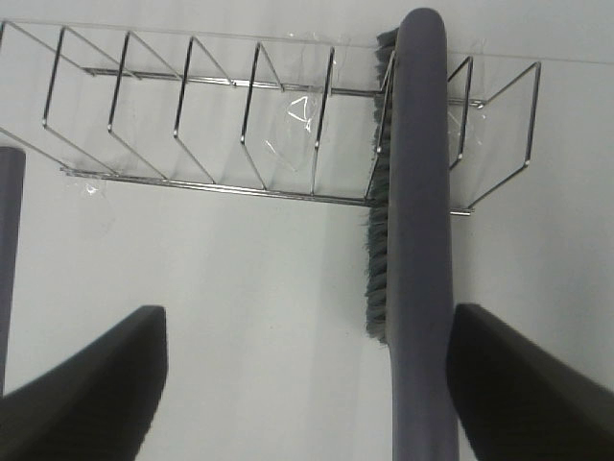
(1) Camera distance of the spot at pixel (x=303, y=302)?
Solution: 360 millimeters
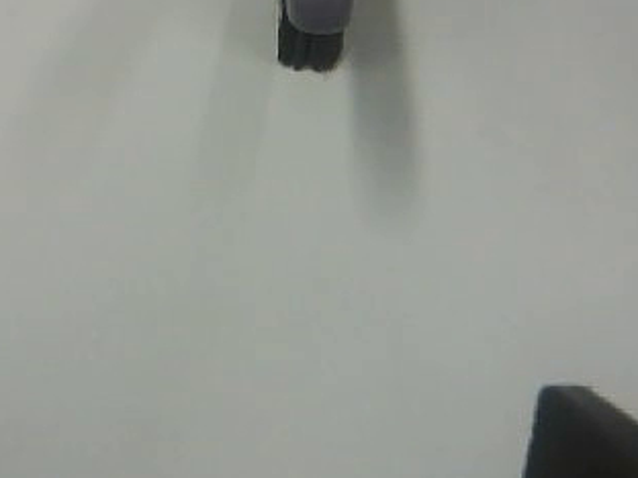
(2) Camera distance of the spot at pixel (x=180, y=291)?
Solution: 458 millimeters
